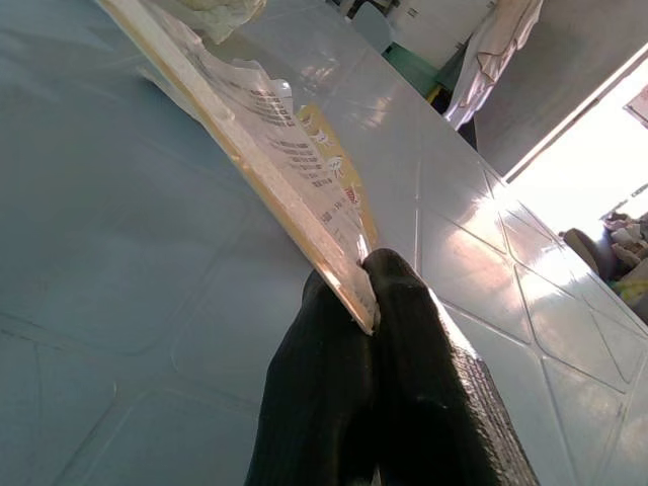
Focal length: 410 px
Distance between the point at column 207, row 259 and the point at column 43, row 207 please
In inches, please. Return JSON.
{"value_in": 2.1}
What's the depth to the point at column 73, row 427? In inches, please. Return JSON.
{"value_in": 3.6}
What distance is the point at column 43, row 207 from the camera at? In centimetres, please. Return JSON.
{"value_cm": 12.5}
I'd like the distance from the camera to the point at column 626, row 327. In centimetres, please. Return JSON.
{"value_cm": 41.8}
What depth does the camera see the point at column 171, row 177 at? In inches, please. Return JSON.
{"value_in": 6.6}
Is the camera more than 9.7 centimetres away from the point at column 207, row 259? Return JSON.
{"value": true}
